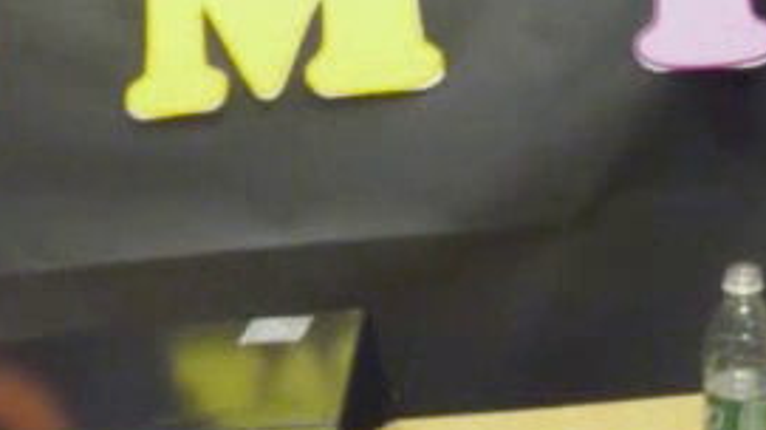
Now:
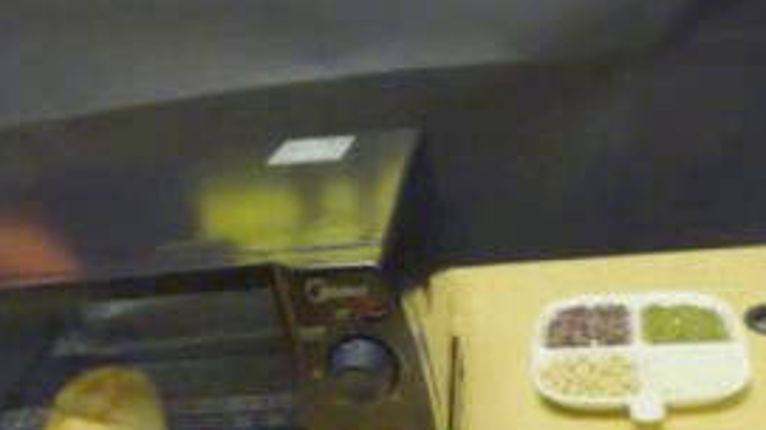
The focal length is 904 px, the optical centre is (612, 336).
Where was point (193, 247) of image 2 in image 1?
[178, 421]
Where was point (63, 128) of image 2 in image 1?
[47, 277]
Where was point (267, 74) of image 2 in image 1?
[231, 240]
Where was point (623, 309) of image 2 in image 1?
out of view
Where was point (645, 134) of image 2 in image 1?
[571, 291]
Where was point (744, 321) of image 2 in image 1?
out of view
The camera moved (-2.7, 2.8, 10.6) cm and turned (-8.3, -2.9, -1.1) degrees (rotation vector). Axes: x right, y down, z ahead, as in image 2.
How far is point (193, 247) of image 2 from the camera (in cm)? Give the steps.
Match in image 1: (178, 421)
Lens distortion: too large to triangulate
Depth ≈ 42.8 cm
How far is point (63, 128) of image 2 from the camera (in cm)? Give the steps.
Match in image 1: (47, 277)
Lens distortion: too large to triangulate
Depth ≈ 80.1 cm
